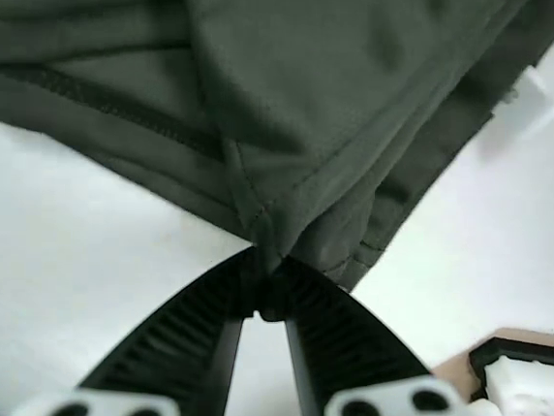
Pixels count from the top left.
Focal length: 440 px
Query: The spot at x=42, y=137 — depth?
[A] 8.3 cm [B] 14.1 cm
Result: [B]
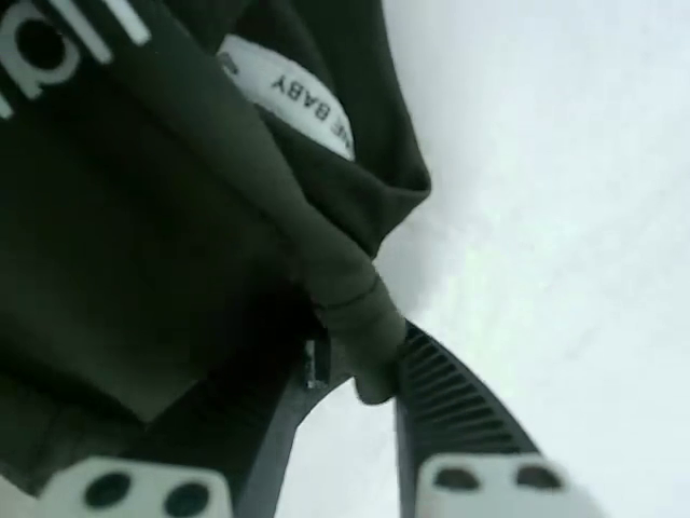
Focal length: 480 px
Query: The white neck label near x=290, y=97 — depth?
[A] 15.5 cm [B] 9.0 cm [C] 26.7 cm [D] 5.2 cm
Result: [B]
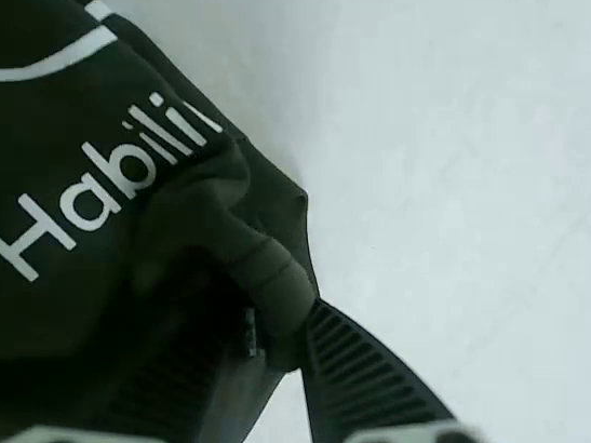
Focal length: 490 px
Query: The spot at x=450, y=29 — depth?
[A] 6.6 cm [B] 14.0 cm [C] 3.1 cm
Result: [B]
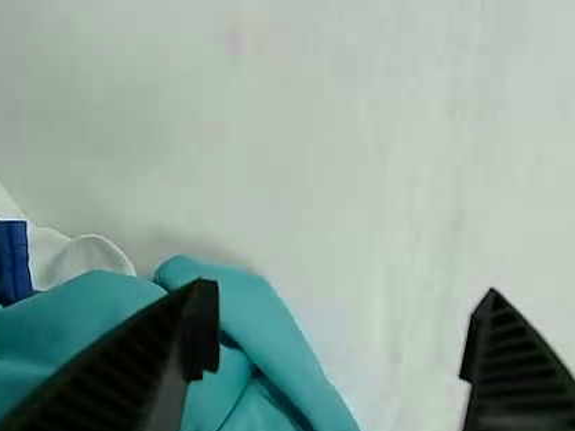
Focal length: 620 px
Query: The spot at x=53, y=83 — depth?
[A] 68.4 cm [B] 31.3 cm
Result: [B]
